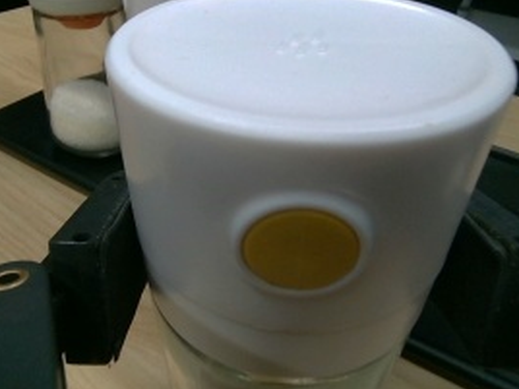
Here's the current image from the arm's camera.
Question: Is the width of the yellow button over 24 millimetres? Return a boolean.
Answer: false

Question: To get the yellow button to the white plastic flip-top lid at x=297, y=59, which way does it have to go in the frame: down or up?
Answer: up

